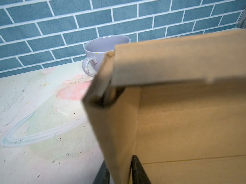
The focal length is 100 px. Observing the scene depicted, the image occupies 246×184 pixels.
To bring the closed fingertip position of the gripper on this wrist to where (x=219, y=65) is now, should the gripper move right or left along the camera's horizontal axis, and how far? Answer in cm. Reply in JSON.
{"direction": "right", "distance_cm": 5.0}

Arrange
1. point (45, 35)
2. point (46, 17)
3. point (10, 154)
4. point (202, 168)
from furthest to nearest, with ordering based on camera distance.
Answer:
point (45, 35), point (46, 17), point (10, 154), point (202, 168)

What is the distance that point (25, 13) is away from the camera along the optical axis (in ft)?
1.087

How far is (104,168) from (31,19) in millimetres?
474

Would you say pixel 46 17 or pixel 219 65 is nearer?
pixel 219 65

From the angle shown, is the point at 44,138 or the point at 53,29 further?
the point at 53,29

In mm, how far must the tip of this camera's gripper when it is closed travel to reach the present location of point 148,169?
63

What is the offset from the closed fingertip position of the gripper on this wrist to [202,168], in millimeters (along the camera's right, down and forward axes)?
(103, 32, 37)

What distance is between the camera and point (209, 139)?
0.421ft

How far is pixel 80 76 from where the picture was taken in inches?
12.84

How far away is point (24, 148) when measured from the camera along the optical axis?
16.9 cm

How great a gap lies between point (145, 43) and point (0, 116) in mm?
357

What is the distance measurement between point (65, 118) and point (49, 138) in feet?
0.141

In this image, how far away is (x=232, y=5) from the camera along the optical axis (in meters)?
0.472

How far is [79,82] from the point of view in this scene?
0.991 feet

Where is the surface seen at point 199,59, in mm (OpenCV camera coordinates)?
(39, -15, 55)

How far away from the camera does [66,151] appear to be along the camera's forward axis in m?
0.159

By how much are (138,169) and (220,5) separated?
66.0cm

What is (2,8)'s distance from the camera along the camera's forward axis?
31.4cm

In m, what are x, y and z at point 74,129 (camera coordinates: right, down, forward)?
(-0.093, 0.066, 0.188)

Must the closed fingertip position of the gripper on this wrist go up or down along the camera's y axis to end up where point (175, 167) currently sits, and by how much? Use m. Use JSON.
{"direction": "down", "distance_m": 0.032}

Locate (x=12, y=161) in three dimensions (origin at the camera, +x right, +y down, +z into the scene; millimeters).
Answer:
(-182, 105, 155)

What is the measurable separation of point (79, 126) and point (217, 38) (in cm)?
20.8

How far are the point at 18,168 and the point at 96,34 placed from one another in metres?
0.414

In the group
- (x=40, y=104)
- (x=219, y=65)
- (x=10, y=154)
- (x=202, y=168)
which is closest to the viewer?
(x=219, y=65)

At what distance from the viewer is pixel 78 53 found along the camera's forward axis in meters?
0.435

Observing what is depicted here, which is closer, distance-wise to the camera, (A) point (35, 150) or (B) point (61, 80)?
(A) point (35, 150)
